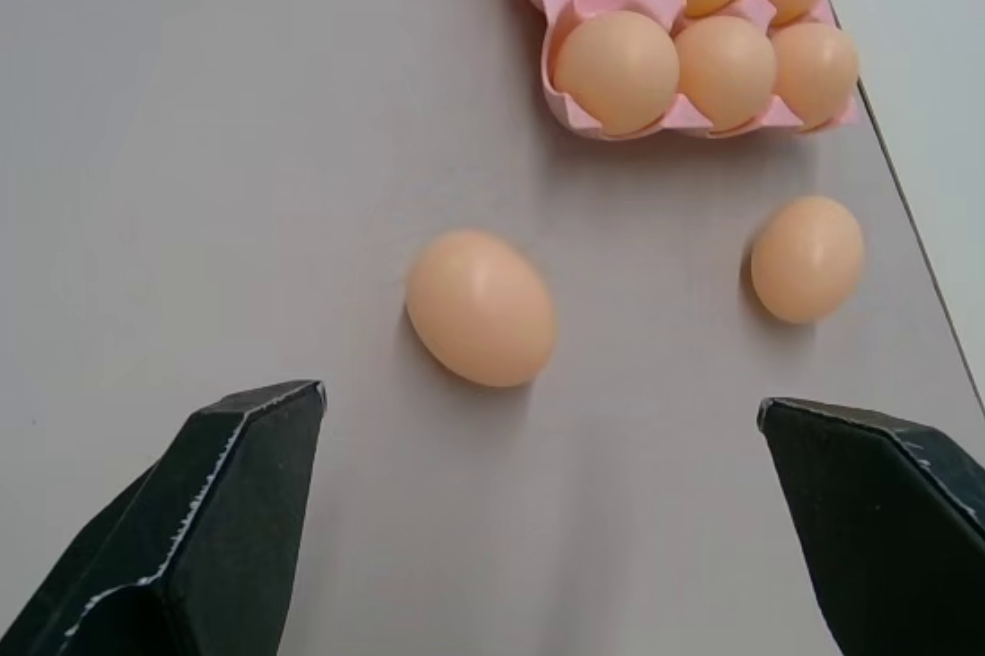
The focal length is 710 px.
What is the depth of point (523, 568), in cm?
18.6
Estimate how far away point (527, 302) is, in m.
0.190
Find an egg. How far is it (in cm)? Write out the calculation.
Pixel: (807, 256)
Opposite edges: (763, 305), (852, 216)
Size in the image = √((852 − 763)² + (305 − 216)²) = 126 px
Actual size ≈ 4.6 cm
Distance from the camera = focal length × actual size / size in the image = 710 × 4.6 / 126 = 25.9 cm
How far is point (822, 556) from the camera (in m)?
0.086
